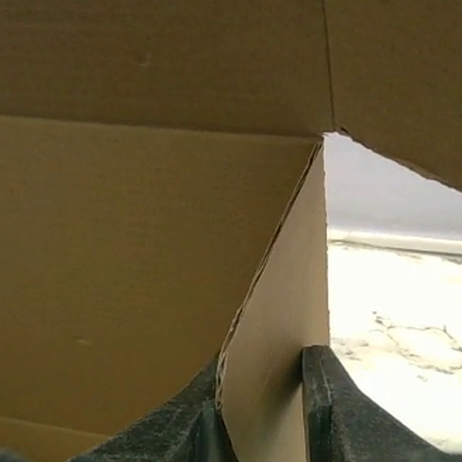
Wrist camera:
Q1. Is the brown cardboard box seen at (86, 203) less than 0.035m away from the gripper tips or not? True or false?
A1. false

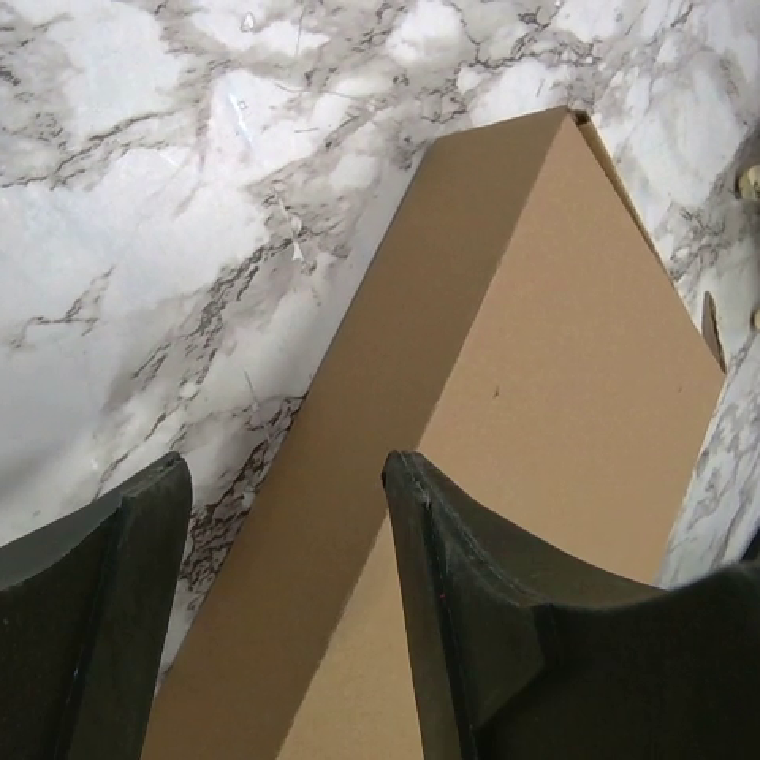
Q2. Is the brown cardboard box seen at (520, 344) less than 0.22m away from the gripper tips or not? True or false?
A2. true

